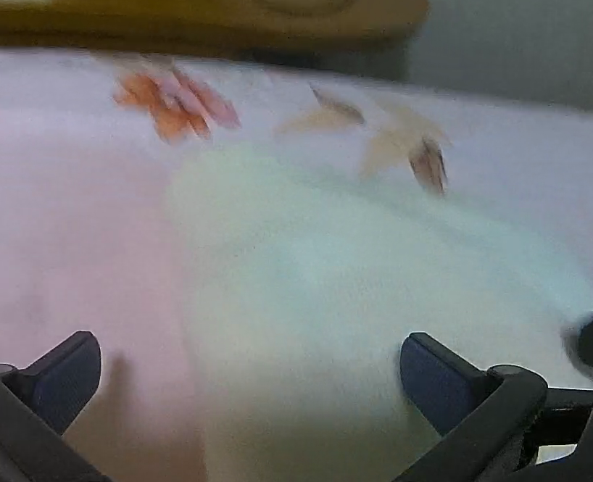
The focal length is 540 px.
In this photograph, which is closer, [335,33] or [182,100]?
[182,100]

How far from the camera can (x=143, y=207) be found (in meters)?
0.240

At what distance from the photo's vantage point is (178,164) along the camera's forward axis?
10.58 inches

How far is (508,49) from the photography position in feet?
3.962

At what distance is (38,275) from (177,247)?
0.059 meters

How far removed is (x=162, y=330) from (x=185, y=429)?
4.1 centimetres

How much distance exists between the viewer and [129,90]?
0.991 ft

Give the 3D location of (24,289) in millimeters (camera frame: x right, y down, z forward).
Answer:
(-103, 20, 188)

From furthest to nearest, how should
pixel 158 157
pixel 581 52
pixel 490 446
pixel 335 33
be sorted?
pixel 581 52 > pixel 335 33 > pixel 158 157 > pixel 490 446

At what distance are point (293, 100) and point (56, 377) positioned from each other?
274 millimetres

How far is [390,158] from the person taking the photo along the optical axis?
0.332 m

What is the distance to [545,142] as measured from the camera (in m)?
0.440

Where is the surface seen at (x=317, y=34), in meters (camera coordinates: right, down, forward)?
(0.029, -0.260, 0.649)

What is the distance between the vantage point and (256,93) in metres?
0.340

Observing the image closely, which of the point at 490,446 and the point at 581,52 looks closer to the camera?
the point at 490,446

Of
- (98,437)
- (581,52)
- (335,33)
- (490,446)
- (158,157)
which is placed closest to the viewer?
(490,446)

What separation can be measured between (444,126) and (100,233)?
27.0 centimetres

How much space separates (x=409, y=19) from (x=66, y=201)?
728mm

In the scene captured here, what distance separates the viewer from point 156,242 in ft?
0.744

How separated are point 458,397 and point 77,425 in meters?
0.120

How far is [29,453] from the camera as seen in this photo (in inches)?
2.72

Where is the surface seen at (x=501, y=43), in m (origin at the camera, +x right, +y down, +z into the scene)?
(0.507, -0.472, 1.190)

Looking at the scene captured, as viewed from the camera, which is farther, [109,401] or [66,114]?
[66,114]
